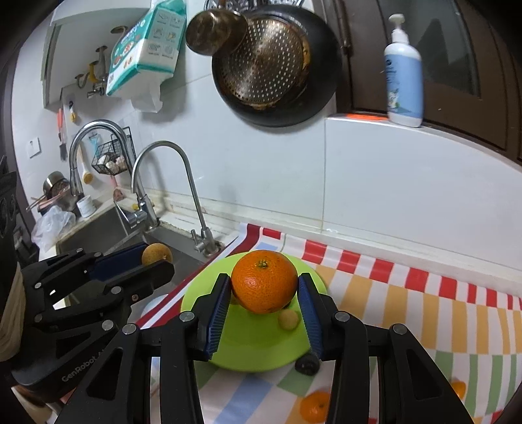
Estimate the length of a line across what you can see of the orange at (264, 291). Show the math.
Physical size: about 3.8 cm
Edge pixels: (264, 250), (264, 314)
Apparent size = 314 - 250 = 64 px
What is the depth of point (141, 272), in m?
0.11
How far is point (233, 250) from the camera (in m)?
0.41
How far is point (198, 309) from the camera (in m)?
0.08
